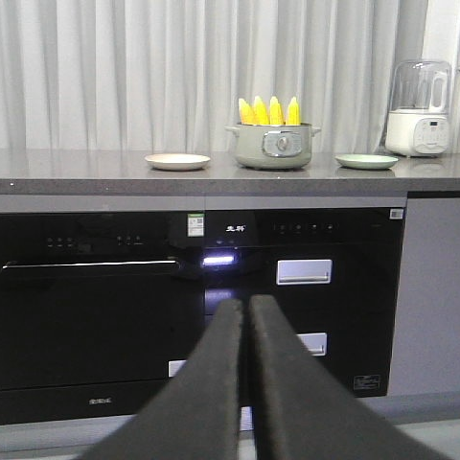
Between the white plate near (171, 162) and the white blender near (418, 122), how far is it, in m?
roughly 0.970 metres
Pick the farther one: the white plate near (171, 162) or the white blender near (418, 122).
Farther: the white blender
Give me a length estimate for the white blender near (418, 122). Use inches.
Best guess, 14.2 inches.
